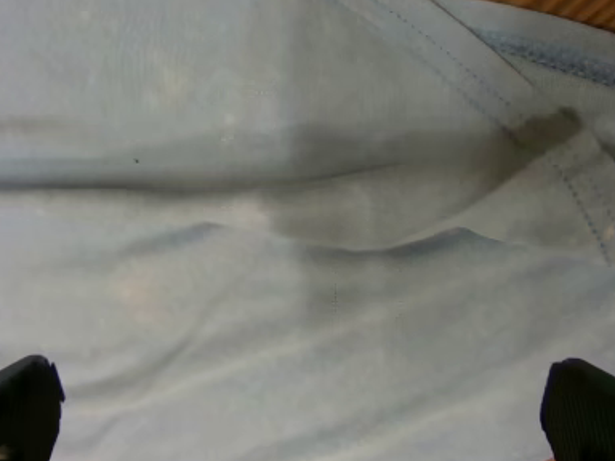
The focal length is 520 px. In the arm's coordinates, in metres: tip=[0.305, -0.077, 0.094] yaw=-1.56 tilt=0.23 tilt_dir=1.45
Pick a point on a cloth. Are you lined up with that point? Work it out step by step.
Cloth: pixel (268, 180)
Going straight down, the gripper lands at: (364, 190)
Offset right in the picture ≈ -0.037 m
Offset up in the picture ≈ -0.002 m
Picture right, in the arm's axes = (cos(yaw), sin(yaw)) = (cos(-1.56), sin(-1.56)) = (0.011, -1.000)
Picture up, in the arm's axes = (-sin(yaw), cos(yaw)) = (1.000, 0.011)
Move = offset right × picture right + offset up × picture up = -0.037 × (0.011, -1.000) + (-0.002) × (1.000, 0.011) = (-0.002, 0.037) m
Goal = tip + move = (0.305, -0.077) + (-0.002, 0.037) = (0.303, -0.040) m
Length of the move = √((-0.002)² + 0.037²) = 0.037 m
Lined up (within 0.02 m)? 0.037 ≥ 0.02, so no
